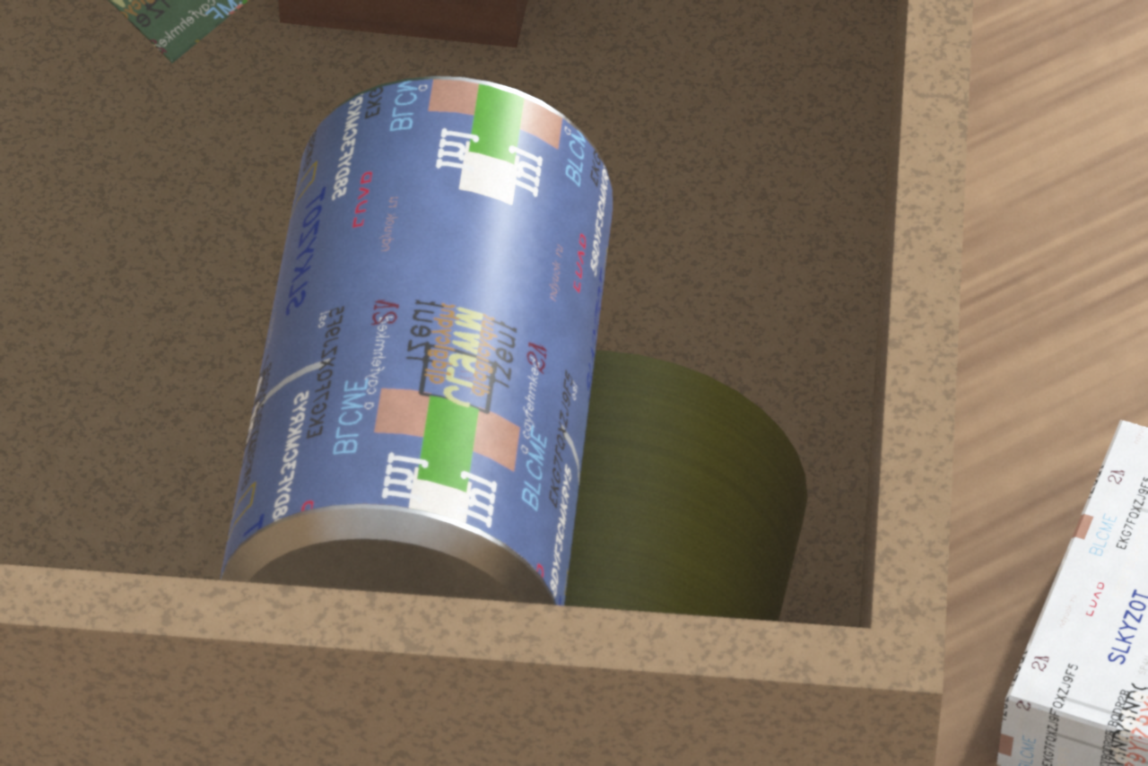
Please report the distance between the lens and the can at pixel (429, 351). 769mm from the camera.
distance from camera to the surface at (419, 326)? 772mm, roughly.
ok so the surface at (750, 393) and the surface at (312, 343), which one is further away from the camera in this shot The surface at (750, 393), I'd say.
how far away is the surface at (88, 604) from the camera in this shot 704mm from the camera.
